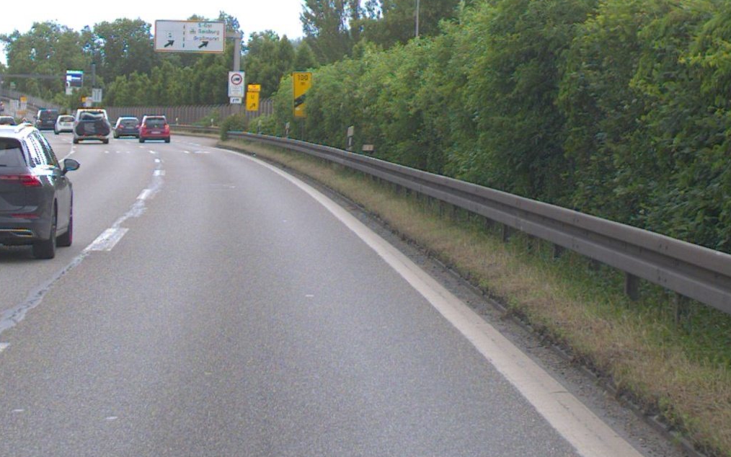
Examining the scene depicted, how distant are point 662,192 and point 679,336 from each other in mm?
4693

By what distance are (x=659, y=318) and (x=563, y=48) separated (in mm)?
10194

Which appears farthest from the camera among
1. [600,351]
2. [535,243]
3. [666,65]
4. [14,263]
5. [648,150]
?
[14,263]

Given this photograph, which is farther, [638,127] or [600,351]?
[638,127]

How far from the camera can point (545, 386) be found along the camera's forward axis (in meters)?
14.4

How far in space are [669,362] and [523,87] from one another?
1350cm

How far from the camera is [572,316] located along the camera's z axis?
57.8 ft

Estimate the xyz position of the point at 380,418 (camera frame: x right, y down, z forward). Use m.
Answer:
(0.07, 0.98, 12.87)

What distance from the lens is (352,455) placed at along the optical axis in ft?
37.5

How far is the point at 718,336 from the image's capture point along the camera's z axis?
1443cm

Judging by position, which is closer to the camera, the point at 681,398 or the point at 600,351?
the point at 681,398

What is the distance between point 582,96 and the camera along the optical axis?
82.9 ft

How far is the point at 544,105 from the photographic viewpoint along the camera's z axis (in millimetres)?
27243

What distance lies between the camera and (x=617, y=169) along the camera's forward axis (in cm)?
2356

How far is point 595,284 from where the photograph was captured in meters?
19.3

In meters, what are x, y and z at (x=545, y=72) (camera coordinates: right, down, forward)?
(1.92, -1.65, 26.28)

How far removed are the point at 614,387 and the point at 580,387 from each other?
13.6 inches

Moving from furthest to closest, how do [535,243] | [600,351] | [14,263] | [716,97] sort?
1. [14,263]
2. [535,243]
3. [716,97]
4. [600,351]

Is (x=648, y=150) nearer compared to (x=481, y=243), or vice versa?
(x=648, y=150)

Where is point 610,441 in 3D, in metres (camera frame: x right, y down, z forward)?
(1.19, 1.02, 12.02)

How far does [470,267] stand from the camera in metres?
24.5

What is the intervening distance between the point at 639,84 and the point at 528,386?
7.93 meters

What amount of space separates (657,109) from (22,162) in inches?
299
